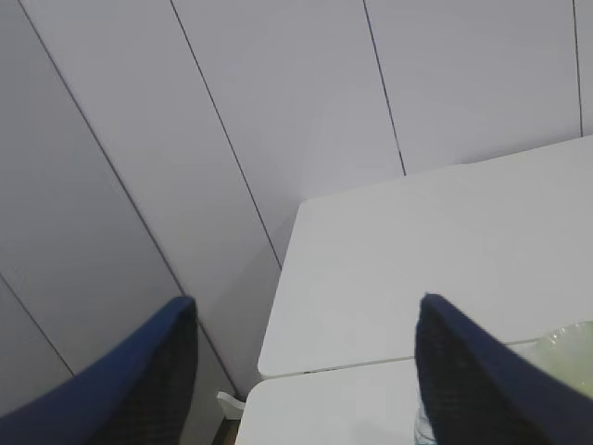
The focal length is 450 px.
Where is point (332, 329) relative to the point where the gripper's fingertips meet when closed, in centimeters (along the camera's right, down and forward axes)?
(5.3, 16.3, 60.6)

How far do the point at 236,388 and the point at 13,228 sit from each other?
0.93 m

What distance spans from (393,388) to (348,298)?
207 mm

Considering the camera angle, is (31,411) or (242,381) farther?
(242,381)

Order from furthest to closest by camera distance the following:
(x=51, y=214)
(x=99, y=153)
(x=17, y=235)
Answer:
(x=99, y=153) > (x=51, y=214) > (x=17, y=235)

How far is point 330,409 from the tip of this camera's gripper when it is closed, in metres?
0.53

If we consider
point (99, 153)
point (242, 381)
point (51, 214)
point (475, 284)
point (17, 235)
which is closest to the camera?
point (475, 284)

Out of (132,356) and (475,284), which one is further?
(475,284)

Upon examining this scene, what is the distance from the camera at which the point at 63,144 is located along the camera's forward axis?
1042mm

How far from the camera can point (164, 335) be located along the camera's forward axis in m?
0.10

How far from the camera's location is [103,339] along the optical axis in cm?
107.3

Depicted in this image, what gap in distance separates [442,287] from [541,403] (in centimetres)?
69.2

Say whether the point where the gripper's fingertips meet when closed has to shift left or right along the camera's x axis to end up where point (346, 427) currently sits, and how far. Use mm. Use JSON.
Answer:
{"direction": "right", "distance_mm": 58}

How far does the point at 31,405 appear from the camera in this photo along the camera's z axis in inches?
2.89

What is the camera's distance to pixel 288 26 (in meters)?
0.96

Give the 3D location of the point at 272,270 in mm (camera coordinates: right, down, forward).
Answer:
(-69, 178, 1288)

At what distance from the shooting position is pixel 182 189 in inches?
46.77

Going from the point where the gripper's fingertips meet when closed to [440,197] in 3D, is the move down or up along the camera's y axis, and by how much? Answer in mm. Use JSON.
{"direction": "up", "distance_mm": 54}

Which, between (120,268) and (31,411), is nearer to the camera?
(31,411)

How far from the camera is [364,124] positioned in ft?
3.47

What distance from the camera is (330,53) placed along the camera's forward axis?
0.98 meters

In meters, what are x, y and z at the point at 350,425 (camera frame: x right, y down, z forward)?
(0.066, 0.269, 0.565)

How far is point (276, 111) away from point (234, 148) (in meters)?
0.14

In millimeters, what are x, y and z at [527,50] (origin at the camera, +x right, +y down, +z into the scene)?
(476, -324, 948)

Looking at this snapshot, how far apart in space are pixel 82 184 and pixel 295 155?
50.5 centimetres

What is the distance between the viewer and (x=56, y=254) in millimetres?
988

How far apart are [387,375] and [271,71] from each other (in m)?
0.69
